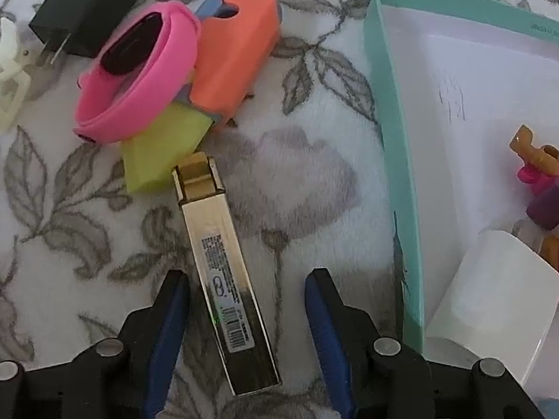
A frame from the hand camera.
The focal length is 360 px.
<question>Any idea how wide the gold bar at (242, 339) is, in centimeters?</question>
<answer>1.5 cm</answer>
<question>i need the depth for the gold bar at (242, 339)
Options: 20.7 cm | 10.0 cm</question>
<answer>10.0 cm</answer>
